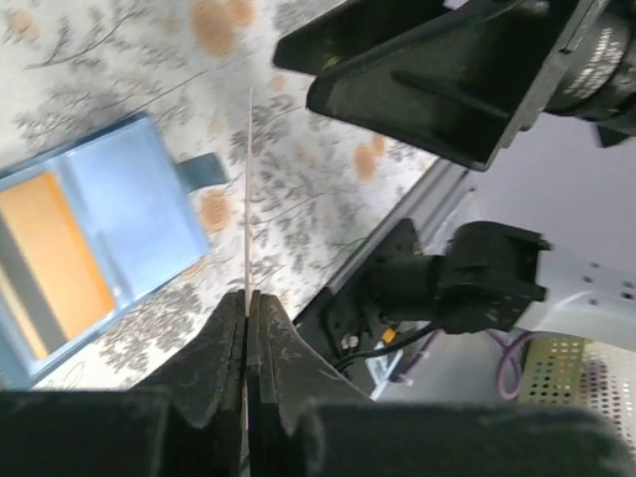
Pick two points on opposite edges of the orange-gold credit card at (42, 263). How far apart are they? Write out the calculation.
Real size ~ 8.5 cm
Edge pixels: (2, 190), (80, 333)
Size in the image = sqrt((80 - 2)**2 + (333 - 190)**2) = 163 px
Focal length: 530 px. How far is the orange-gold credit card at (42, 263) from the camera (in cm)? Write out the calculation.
Depth = focal length * real size / size in the image = 530 * 8.5 / 163 = 27.6 cm
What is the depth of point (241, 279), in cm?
40.1
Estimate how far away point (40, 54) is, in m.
0.299
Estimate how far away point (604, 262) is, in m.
0.711
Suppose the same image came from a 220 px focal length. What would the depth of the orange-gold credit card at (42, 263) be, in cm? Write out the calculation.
Depth = focal length * real size / size in the image = 220 * 8.5 / 163 = 11.5 cm
